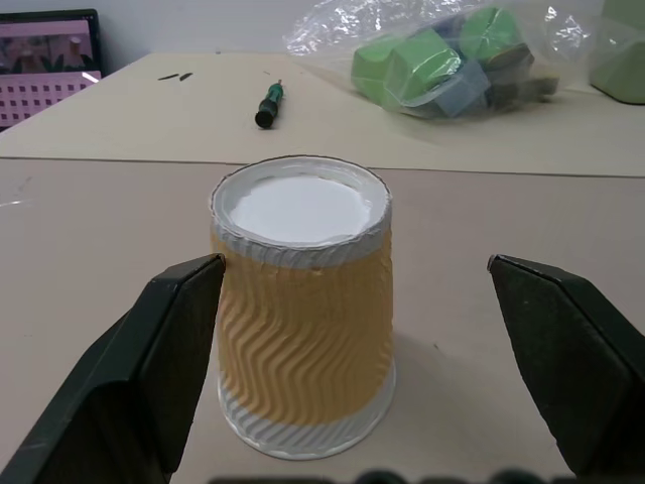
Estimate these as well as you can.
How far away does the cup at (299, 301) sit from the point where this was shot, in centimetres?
Approximately 11.4 centimetres.

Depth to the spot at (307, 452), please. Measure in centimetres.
I'd say 14.3 centimetres.

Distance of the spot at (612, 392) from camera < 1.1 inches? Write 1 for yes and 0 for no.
0

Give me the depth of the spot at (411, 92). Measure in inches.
15.2 inches, roughly.

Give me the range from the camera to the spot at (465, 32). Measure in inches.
The camera is 15.1 inches from the spot at (465, 32).

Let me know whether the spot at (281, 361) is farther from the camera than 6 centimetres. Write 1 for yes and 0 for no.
1

